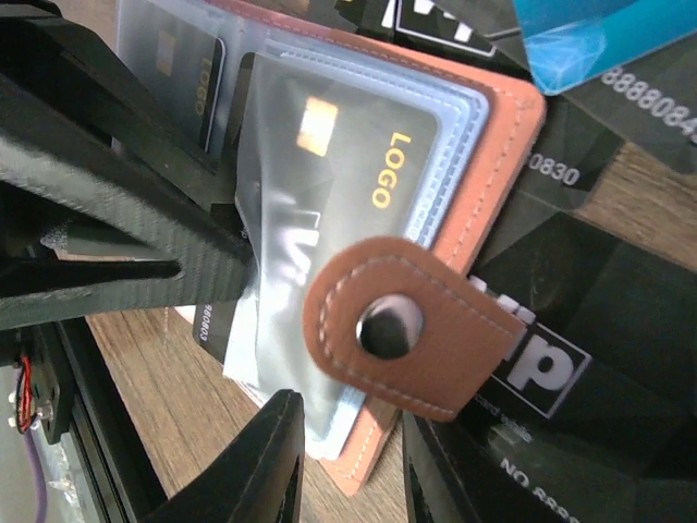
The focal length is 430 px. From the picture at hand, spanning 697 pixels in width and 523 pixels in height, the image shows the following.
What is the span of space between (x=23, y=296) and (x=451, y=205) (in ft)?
0.319

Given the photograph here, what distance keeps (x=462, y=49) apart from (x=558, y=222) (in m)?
0.039

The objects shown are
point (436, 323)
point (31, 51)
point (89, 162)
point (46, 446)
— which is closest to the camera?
point (436, 323)

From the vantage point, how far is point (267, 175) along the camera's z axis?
10.1 centimetres

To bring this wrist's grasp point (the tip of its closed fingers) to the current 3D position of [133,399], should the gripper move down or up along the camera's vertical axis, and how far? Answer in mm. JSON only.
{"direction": "down", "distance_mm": 37}

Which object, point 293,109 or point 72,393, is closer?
point 293,109

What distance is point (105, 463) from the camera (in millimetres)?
259

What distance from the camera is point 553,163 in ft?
0.243

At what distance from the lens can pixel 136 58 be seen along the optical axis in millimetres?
139

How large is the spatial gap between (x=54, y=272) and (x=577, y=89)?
0.390 ft

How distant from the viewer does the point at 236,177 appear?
0.110 meters

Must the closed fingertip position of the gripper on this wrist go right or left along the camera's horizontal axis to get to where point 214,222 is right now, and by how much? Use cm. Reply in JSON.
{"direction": "left", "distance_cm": 3.3}

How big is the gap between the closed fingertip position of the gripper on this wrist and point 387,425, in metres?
0.011

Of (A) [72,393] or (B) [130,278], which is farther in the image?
(A) [72,393]

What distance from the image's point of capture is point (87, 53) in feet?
0.361

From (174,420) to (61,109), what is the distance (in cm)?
13.4

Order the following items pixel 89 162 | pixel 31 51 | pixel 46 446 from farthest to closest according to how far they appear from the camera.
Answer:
pixel 46 446 → pixel 31 51 → pixel 89 162

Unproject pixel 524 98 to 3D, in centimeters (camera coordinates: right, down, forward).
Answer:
(3.1, -2.8, 7.3)

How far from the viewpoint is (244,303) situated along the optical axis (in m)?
0.114

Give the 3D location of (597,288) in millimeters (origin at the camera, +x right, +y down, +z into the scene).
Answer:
(42, 5, 71)

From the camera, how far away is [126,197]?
87mm

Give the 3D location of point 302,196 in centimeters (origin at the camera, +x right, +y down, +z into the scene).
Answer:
(-1.0, -1.5, 9.6)

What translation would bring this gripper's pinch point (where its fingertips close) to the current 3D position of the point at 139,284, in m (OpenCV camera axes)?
(-0.051, -0.029, 0.005)

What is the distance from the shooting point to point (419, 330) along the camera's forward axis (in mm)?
63

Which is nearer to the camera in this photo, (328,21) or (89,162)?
(89,162)

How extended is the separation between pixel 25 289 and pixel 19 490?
48.0 centimetres
